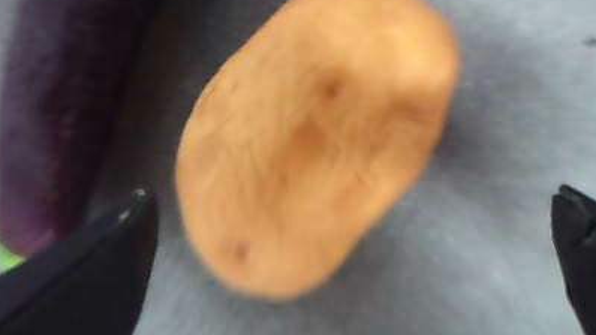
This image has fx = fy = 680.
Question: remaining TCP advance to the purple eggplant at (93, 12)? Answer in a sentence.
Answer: Along where the gripper points, the separation between its tips and the purple eggplant at (93, 12) is 87 mm.

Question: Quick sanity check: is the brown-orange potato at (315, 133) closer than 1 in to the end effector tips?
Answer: no

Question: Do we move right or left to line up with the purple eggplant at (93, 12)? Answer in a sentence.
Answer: For alignment with the purple eggplant at (93, 12), the direction of travel is left.

